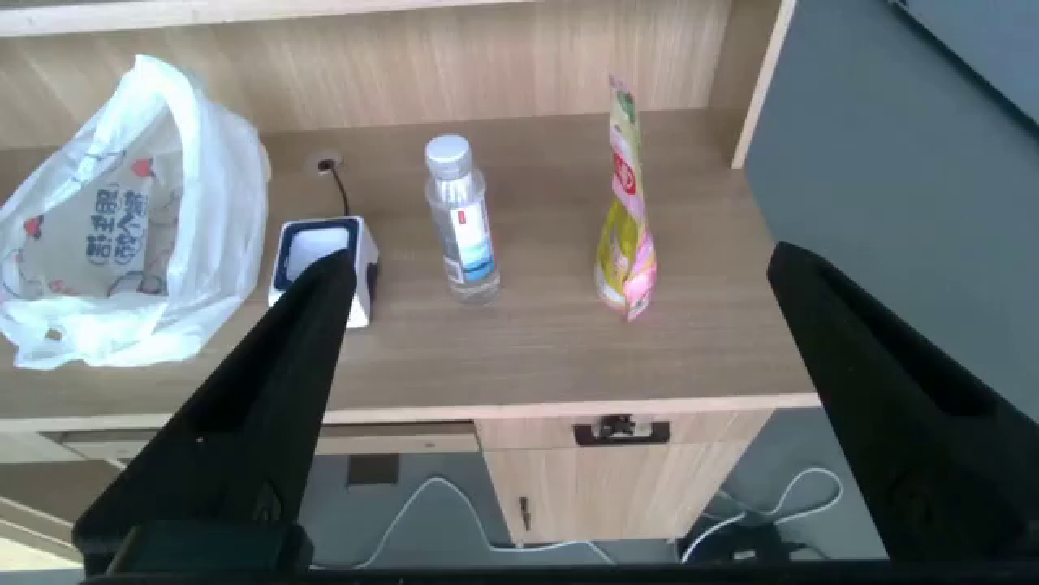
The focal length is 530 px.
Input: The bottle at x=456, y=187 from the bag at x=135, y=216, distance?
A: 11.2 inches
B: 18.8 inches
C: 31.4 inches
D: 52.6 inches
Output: B
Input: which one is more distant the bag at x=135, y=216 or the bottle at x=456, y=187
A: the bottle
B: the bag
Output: B
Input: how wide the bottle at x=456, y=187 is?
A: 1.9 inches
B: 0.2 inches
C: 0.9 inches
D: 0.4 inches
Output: A
